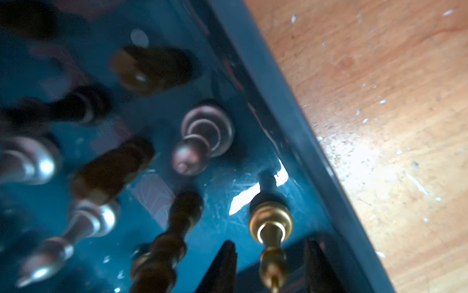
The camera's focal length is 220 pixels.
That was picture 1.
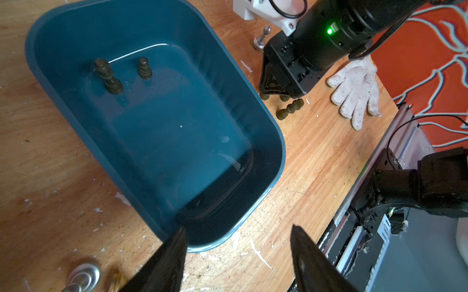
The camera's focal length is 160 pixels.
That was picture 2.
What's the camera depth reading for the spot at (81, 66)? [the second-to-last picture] about 112 millimetres
